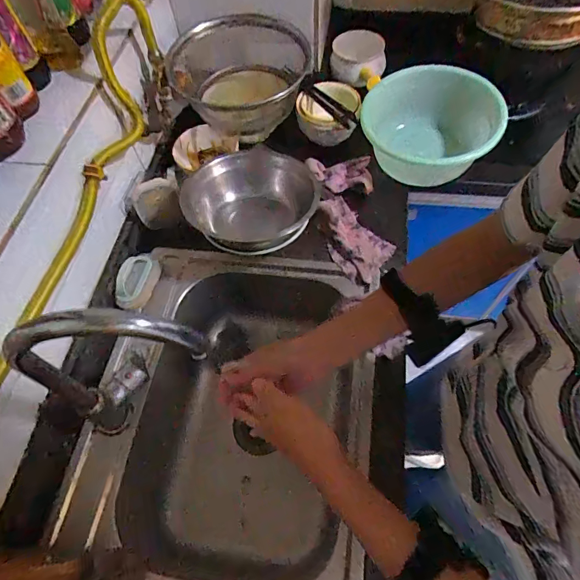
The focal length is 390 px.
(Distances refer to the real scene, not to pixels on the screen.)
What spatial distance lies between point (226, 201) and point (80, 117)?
258 millimetres

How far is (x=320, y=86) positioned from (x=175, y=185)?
36.8 cm

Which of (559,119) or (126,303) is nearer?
(126,303)

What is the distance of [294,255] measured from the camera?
72.8 centimetres

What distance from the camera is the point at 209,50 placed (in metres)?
0.81

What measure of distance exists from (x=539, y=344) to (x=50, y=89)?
2.356ft

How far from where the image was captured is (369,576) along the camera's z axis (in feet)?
1.62

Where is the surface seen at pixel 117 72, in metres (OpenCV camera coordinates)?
(-0.306, -0.386, 0.706)

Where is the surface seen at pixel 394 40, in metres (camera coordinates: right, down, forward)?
(0.249, -0.596, 0.948)

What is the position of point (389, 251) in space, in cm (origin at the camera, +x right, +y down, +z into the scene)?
(18.1, -7.0, 71.6)

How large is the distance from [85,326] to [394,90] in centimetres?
70.4

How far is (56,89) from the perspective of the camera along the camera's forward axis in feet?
1.98

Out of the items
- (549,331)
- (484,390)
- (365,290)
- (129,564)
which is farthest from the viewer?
(365,290)

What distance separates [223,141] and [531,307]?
67.3 centimetres

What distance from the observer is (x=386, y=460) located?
558 mm

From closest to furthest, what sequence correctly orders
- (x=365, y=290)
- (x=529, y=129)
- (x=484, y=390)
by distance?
(x=484, y=390) → (x=365, y=290) → (x=529, y=129)

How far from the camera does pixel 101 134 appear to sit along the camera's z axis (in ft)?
2.09

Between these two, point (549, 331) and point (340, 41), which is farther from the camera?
point (340, 41)

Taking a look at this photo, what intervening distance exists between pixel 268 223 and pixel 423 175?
1.083 ft

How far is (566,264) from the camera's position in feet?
0.97

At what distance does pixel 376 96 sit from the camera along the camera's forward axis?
30.19 inches

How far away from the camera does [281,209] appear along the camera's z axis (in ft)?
2.44

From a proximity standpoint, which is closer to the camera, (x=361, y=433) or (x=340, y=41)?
(x=361, y=433)
